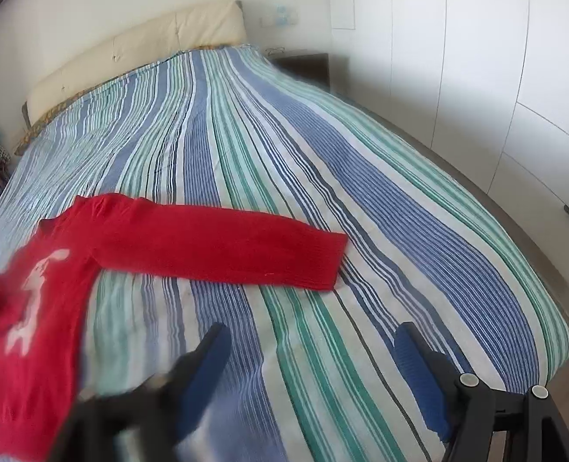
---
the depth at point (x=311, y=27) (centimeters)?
~164.6 centimeters
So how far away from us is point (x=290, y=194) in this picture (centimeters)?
~35.5 centimeters
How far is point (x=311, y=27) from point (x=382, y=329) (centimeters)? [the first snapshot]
~222.8 centimeters
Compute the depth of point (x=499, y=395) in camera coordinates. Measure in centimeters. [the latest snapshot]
~5.2 centimeters
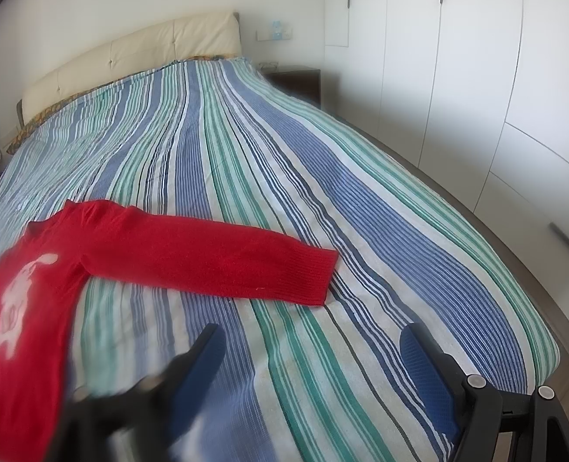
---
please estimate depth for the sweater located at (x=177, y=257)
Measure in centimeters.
~29.8 centimeters
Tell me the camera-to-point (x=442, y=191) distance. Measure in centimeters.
~117.1 centimeters
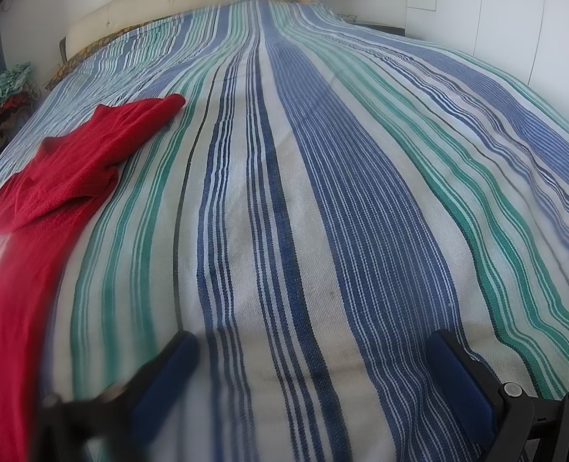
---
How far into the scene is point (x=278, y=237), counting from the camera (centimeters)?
~12.0 centimeters
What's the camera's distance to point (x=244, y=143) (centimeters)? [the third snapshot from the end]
~47.5 centimeters
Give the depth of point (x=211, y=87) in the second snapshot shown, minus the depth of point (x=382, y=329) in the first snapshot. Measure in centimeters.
100.6 centimeters
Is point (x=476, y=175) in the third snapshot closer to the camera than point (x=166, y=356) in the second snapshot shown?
yep
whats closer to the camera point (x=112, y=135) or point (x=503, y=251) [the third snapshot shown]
point (x=503, y=251)
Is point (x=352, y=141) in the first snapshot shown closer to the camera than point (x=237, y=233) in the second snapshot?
nope
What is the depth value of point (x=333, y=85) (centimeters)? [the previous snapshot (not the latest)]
~183.8 centimeters
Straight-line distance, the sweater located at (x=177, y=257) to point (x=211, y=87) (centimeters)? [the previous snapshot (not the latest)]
~120.3 centimeters
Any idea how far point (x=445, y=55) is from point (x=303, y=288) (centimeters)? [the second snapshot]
~122.2 centimeters
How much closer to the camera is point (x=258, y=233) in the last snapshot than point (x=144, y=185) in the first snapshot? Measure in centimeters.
32.4 centimeters
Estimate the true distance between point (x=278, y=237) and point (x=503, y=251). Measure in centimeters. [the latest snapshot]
~11.7 centimeters
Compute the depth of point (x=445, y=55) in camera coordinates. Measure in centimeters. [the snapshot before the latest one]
~83.2 centimeters
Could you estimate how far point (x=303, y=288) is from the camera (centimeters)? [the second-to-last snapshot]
~25.4 centimeters
